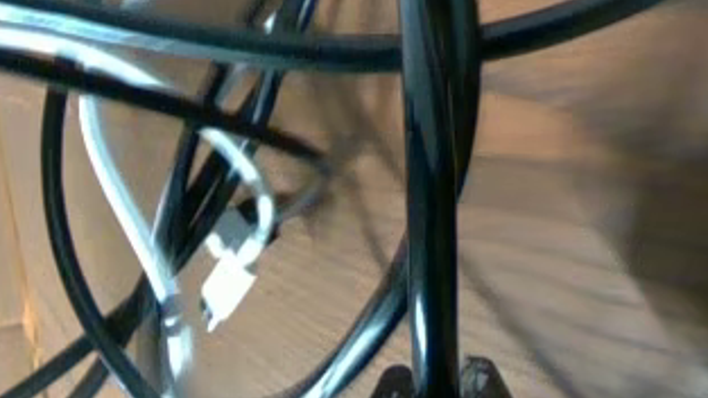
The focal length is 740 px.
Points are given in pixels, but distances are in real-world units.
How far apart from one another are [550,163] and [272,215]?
0.11m

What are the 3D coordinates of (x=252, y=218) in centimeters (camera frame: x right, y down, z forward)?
(-2.8, 0.5, 21.4)

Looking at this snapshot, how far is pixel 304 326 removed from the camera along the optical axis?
206 millimetres

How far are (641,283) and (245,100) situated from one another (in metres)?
0.13

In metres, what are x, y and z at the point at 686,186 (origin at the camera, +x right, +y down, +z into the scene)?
(0.043, -0.002, 0.091)

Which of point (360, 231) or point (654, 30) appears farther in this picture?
point (360, 231)

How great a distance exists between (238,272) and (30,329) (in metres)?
0.74

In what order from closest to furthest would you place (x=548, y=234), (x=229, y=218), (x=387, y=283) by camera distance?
(x=548, y=234) → (x=387, y=283) → (x=229, y=218)

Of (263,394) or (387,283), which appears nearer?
(387,283)

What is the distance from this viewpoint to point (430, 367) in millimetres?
85

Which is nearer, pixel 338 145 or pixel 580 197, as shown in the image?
pixel 580 197

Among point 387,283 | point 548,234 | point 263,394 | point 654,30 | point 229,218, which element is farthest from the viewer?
point 263,394

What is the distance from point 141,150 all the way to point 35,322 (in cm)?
60.3

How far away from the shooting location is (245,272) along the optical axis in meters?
0.23

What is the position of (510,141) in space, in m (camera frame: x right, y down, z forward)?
(0.026, -0.010, 0.120)

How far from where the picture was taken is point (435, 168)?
8.8 cm

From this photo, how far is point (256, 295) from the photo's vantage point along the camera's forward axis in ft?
0.76

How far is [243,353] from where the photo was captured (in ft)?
0.83

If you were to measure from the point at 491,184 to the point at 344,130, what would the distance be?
0.164 ft

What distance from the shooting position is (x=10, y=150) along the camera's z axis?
0.78 metres

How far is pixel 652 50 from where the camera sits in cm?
9.2

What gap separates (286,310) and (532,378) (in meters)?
0.10

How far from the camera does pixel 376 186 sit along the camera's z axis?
15.9cm
